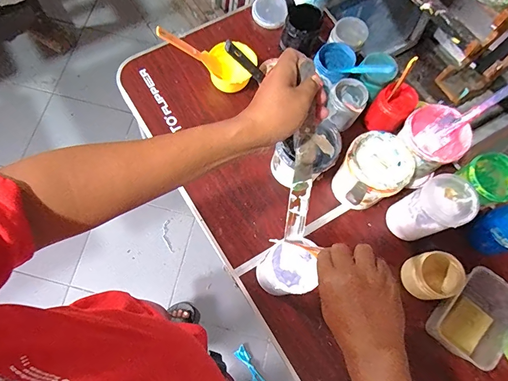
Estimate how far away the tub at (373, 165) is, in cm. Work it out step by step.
Edges: (335, 173), (414, 173)
True size ≈ 16.9 cm
Size in pixels = 414 - 335 = 79 px
Focal length ≈ 350 px
Depth = focal length · true size / size in pixels = 350 · 16.9 / 79 = 74.9 cm
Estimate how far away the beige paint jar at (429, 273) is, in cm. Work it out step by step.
Edges: (399, 276), (466, 276)
True size ≈ 13.8 cm
Size in pixels = 466 - 399 = 67 px
Depth = focal length · true size / size in pixels = 350 · 13.8 / 67 = 72.1 cm
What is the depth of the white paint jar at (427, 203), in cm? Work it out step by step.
Edges: (385, 223), (477, 195)
True size ≈ 19.6 cm
Size in pixels = √((477 - 385)² + (223 - 195)²) = 96 px
Depth = focal length · true size / size in pixels = 350 · 19.6 / 96 = 71.5 cm
